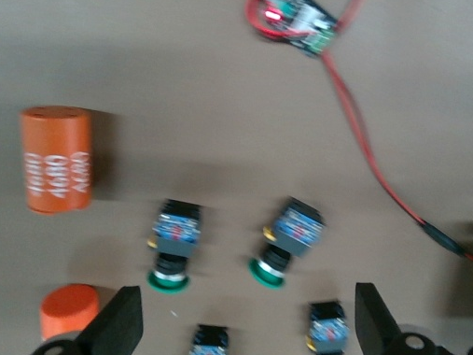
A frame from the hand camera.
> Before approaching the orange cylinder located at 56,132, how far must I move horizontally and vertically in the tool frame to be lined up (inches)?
left by 6.0 inches, up by 2.8 inches
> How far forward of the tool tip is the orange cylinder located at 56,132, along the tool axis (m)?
0.112 metres
